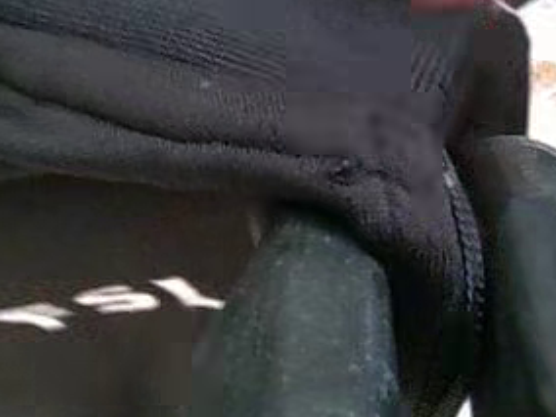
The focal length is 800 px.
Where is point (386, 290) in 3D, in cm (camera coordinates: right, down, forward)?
(0.9, 0.7, 6.7)

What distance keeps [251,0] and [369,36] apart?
0.61 inches

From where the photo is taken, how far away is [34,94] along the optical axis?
0.09 m

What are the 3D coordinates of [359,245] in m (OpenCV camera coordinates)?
(0.007, 0.003, 0.069)

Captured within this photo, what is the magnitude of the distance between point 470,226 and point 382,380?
0.02 meters

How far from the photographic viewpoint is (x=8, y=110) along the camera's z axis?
0.09 m

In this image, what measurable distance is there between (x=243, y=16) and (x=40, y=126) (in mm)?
25

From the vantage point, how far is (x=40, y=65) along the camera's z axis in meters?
0.09

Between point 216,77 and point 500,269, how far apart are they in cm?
3.6

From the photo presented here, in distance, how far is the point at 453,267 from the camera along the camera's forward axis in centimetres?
7.0

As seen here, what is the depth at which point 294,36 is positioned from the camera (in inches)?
3.53

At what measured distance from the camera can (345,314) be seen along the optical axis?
62mm

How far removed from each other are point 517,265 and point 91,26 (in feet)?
0.17

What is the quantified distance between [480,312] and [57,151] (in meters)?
0.05

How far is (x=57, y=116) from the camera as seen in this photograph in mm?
88

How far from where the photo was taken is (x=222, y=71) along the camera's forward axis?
0.08m

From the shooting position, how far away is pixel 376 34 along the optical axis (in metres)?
0.10

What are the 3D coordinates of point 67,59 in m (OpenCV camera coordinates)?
(-0.023, -0.016, 0.087)
